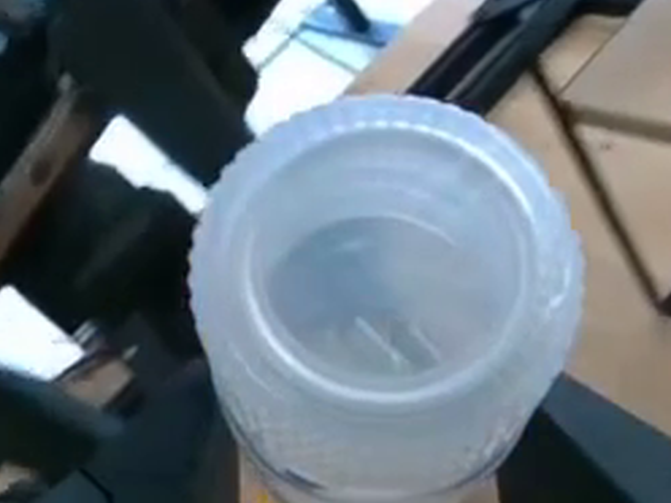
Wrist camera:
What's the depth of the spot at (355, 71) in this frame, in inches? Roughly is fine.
Approx. 104 inches.
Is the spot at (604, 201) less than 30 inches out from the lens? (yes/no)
Yes.
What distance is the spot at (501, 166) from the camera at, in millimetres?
Approx. 76 millimetres.
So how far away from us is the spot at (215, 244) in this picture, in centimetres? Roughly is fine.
Approx. 8 centimetres.
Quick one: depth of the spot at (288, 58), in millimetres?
Approx. 2938 millimetres.
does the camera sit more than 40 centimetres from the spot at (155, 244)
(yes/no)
No.
